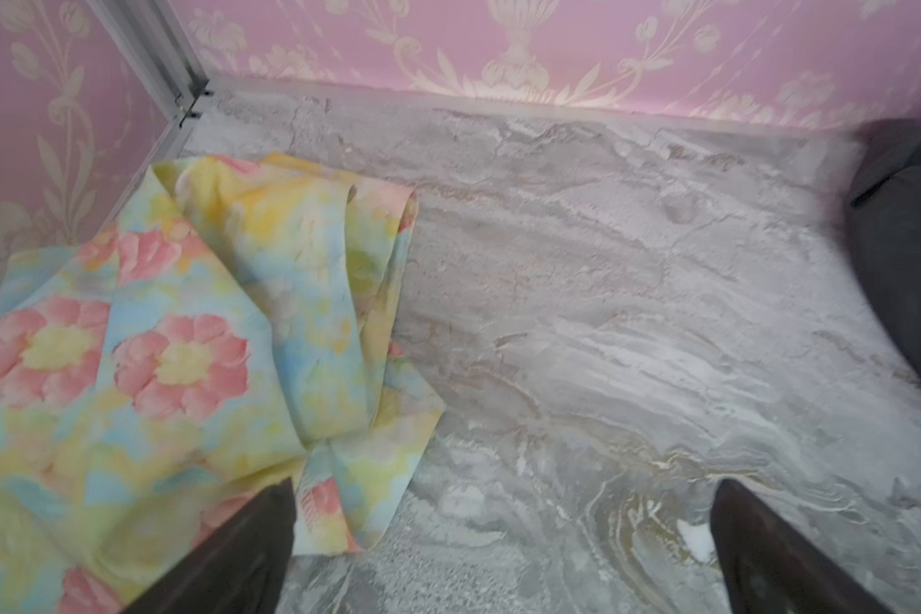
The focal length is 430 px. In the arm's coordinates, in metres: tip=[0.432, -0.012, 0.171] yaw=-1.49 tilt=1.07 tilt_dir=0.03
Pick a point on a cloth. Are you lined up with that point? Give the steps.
Cloth: at (183, 367)
Where the gripper would land if it went straight down: (474, 547)
Gap right in the image ≈ -0.130 m
Gap up in the image ≈ 0.060 m
Image right, in the arm's axes = (cos(yaw), sin(yaw)) = (cos(-1.49), sin(-1.49)) = (0.081, -0.997)
Image up, in the arm's axes = (-sin(yaw), cos(yaw)) = (0.997, 0.081)
Move = gap right · image right + gap up · image up = -0.130 · (0.081, -0.997) + 0.060 · (0.997, 0.081) = (0.049, 0.134) m
Goal = tip + move = (0.432, -0.012) + (0.049, 0.134) = (0.481, 0.122) m
Distance to move = √(0.049² + 0.134²) = 0.143 m
Lined up (within 0.02 m)? 0.143 ≥ 0.02, so no
